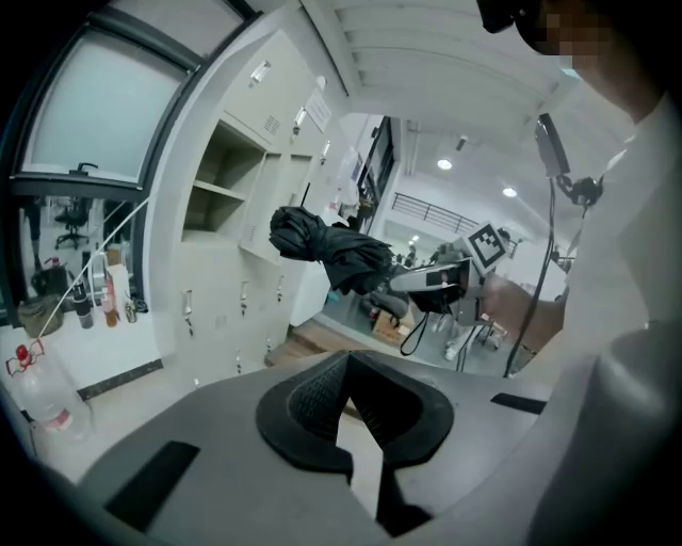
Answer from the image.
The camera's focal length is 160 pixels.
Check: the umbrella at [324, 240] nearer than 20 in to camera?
yes

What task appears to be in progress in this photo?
A person appears to be handling a black umbrella with a hand-held gripper near some lockers.

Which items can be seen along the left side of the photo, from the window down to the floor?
A window, several small bottles, and a large clear plastic bottle with a red cap.

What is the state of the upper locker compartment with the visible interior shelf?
Open and apparently empty.

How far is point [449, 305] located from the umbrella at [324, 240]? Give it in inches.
9.0 in

